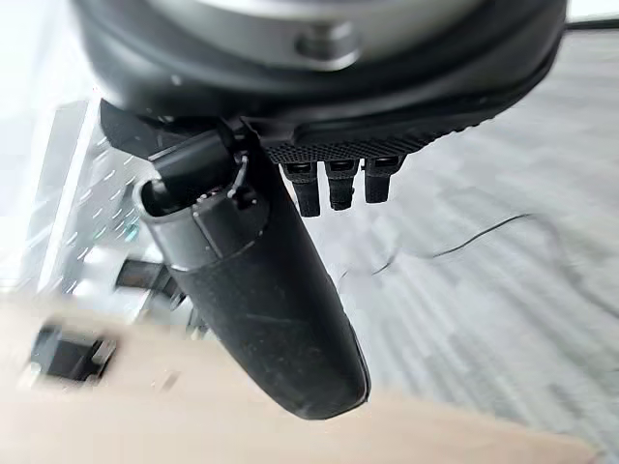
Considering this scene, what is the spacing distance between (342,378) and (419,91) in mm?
72

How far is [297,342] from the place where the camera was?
0.071 meters

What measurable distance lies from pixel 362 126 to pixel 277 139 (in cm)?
1.7

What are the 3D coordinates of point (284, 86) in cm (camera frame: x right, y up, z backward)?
(-0.4, 2.5, -4.8)

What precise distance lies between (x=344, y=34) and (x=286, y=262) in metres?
0.041

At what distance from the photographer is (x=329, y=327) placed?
0.074 metres

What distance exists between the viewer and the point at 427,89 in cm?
5.0

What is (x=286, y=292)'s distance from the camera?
0.212ft

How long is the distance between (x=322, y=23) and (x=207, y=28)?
0.017 metres

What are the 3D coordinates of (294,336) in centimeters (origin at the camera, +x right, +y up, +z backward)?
(-0.3, -2.3, -7.0)

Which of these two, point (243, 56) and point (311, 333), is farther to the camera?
point (311, 333)

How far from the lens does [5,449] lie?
0.673 feet

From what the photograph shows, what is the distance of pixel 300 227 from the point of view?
0.218 ft

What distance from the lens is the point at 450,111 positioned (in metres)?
0.054

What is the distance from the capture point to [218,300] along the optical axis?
6.3cm

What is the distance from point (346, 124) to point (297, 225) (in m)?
0.023

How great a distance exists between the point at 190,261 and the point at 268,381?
0.040 m

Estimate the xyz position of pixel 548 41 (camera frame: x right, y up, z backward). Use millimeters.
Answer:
(40, 33, -47)

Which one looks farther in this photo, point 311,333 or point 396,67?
point 311,333

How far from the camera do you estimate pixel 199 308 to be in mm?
65

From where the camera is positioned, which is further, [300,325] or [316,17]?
[300,325]
